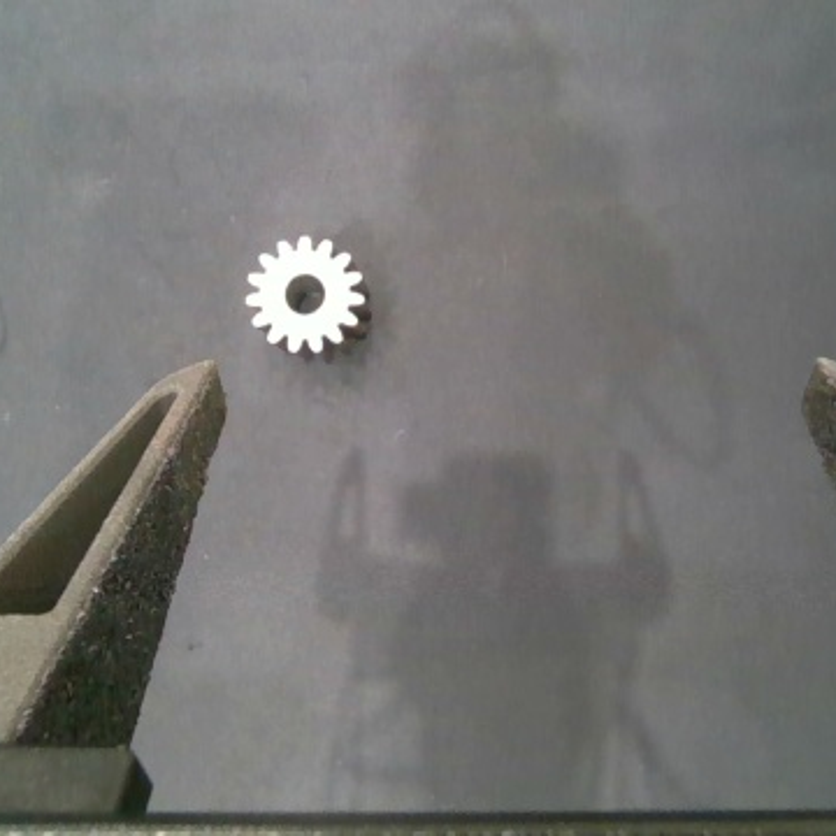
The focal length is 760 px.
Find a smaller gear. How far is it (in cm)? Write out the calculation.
Position in the image: (307, 298)
Edge pixels: (249, 294), (363, 294)
Apparent span = 363 - 249 = 114 px
Real span ≈ 4.1 cm
Depth = focal length * real span / apparent span = 760 * 4.1 / 114 = 27.3 cm
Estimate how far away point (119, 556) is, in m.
0.086
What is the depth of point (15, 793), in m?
0.060
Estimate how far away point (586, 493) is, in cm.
29.0
